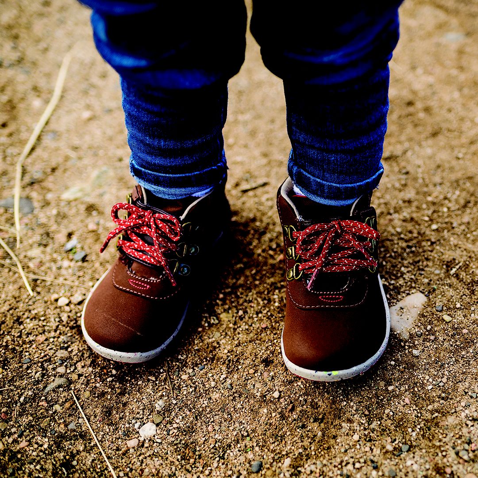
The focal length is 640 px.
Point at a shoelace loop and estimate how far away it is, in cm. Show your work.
Position in the image: (335, 238)
Edges: (297, 252), (379, 237)
Span in pixels = √((379 − 297)² + (252 − 237)²) = 83 px
Real span ≈ 5.5 cm
Depth = focal length × real span / span in pixels = 640 × 5.5 / 83 = 42.4 cm
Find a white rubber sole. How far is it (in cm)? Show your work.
Position in the image: (346, 371)
Edges: (303, 378), (389, 330)
Span in pixels = √((389 − 303)² + (378 − 330)²) = 98 px
Real span ≈ 6.4 cm
Depth = focal length × real span / span in pixels = 640 × 6.4 / 98 = 41.8 cm
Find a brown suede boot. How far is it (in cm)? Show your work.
Position in the image: (332, 288)
Edges: (323, 205), (340, 379)
Span in pixels = √((340 − 323)² + (379 − 205)²) = 175 px
Real span ≈ 11.6 cm
Depth = focal length × real span / span in pixels = 640 × 11.6 / 175 = 42.4 cm
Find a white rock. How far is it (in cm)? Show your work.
Position in the image: (406, 313)
Edges: (395, 331), (419, 292)
Span in pixels = √((419 − 395)² + (331 − 292)²) = 46 px
Real span ≈ 3.3 cm
Depth = focal length × real span / span in pixels = 640 × 3.3 / 46 = 45.9 cm
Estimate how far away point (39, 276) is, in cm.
50.1
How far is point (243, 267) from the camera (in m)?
0.500
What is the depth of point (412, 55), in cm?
68.7
